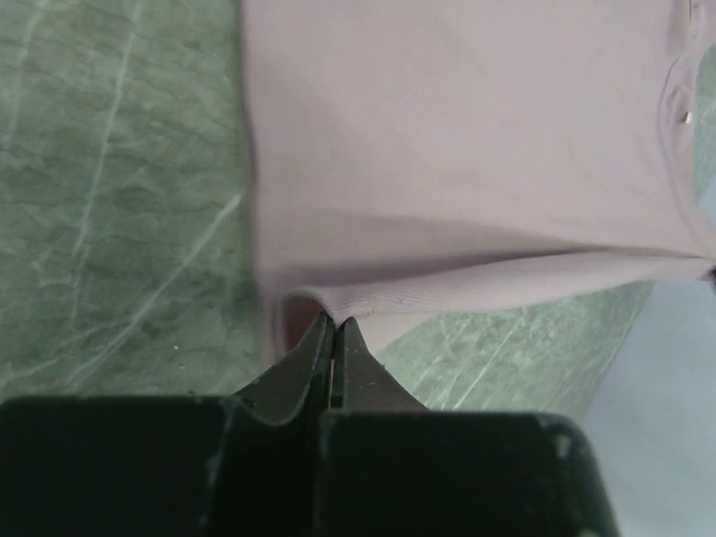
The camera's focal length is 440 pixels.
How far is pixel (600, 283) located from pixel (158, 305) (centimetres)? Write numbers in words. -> Thirty-eight centimetres
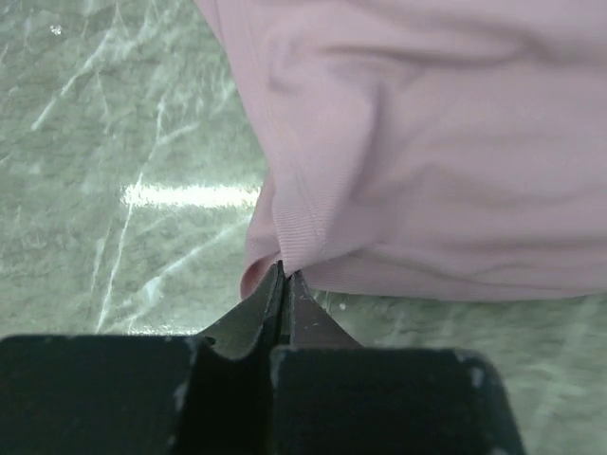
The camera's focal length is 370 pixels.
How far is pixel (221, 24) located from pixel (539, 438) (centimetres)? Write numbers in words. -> Thirty-two centimetres
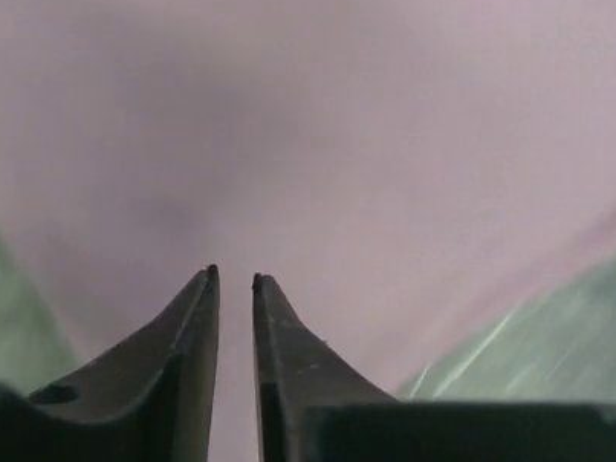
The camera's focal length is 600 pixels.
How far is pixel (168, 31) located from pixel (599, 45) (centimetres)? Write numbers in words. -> Twenty-one centimetres
